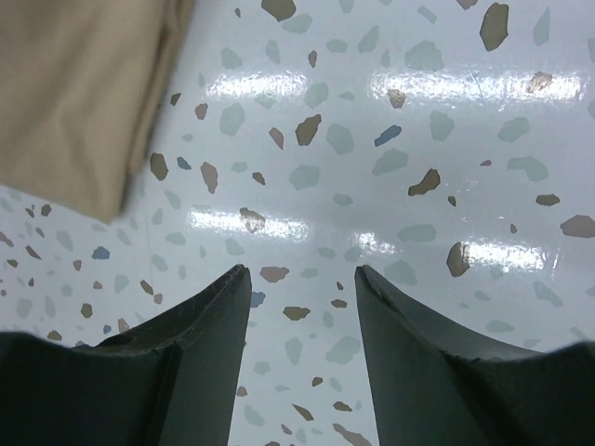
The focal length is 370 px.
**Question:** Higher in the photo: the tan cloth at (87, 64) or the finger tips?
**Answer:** the tan cloth at (87, 64)

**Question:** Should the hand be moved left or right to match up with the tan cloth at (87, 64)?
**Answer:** left

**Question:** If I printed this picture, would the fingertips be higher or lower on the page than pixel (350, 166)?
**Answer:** lower

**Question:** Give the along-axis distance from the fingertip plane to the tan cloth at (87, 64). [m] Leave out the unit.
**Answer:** 0.144

